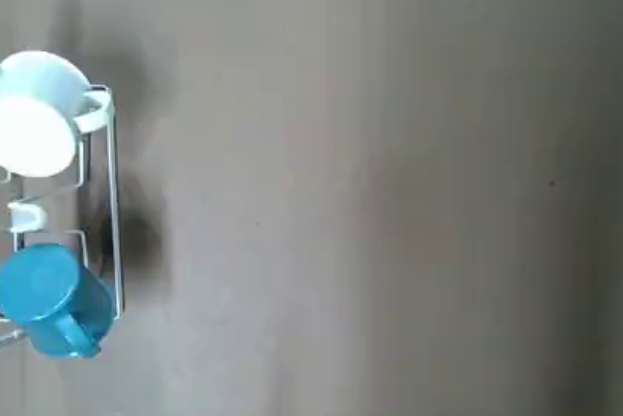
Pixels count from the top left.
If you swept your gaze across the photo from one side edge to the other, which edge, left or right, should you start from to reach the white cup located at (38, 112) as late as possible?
Right
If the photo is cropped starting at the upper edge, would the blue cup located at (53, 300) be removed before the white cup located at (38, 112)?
No
